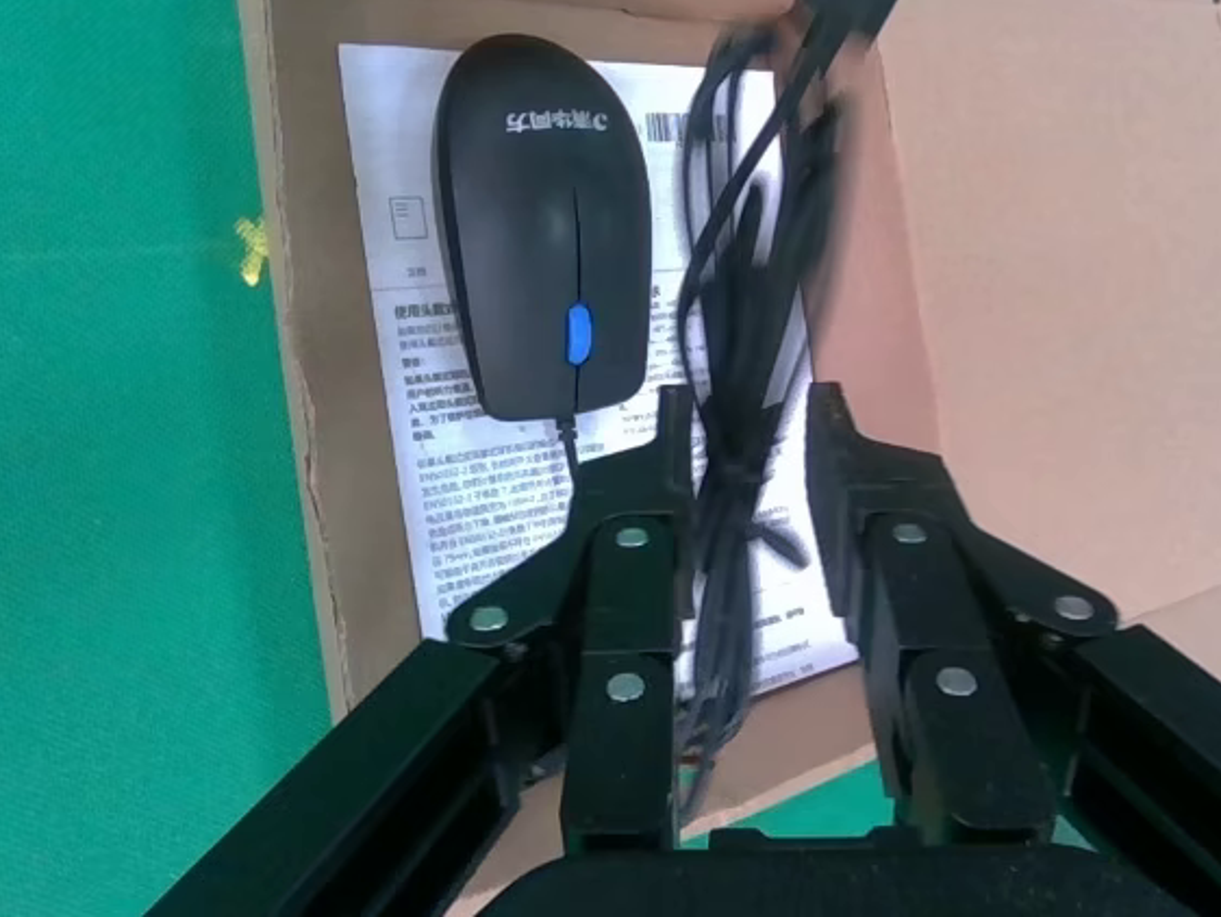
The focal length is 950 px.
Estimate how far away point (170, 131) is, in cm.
22.8
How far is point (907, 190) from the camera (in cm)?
29.7
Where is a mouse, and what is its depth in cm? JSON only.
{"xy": [539, 233], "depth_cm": 24.1}
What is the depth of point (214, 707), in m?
0.22
